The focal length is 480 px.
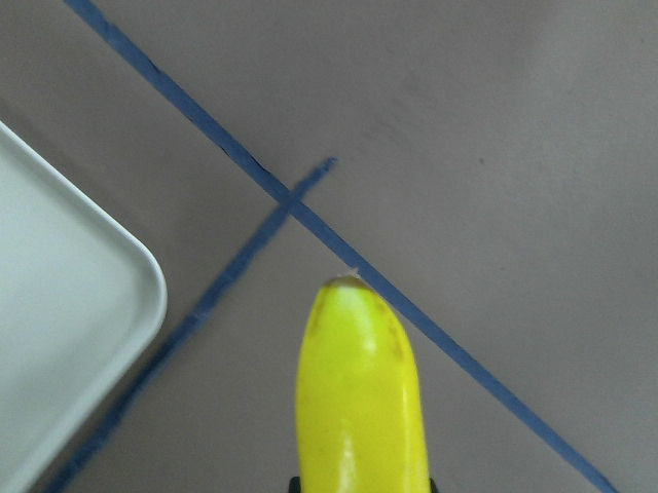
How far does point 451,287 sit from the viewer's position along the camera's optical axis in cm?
32.0

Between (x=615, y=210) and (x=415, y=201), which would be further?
(x=615, y=210)

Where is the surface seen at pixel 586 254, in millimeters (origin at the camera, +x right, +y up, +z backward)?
(190, -4, -354)

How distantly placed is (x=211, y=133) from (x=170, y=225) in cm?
5.8

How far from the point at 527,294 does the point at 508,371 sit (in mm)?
56

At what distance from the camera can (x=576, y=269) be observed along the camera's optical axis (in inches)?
13.81

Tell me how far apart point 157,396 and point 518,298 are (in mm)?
243

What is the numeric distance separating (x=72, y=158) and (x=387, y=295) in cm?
19.7

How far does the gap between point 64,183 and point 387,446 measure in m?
0.207

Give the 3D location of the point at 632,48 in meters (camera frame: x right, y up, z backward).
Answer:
(0.234, 0.155, -0.366)

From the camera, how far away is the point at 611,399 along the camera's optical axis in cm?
36.1

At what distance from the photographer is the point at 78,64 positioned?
253mm

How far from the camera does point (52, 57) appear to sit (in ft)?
0.817

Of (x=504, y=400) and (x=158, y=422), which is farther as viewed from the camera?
(x=504, y=400)

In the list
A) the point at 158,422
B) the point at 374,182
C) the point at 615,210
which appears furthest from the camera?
the point at 615,210

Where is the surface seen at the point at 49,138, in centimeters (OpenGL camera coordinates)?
(-14.5, 5.8, -24.8)

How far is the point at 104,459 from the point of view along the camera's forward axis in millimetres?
256

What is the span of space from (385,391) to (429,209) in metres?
0.190

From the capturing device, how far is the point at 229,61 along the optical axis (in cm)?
27.6

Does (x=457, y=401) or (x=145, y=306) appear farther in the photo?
(x=457, y=401)

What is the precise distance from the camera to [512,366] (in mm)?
335

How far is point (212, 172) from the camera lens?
0.897 ft

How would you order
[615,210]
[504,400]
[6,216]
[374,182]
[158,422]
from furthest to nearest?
[615,210]
[504,400]
[374,182]
[158,422]
[6,216]
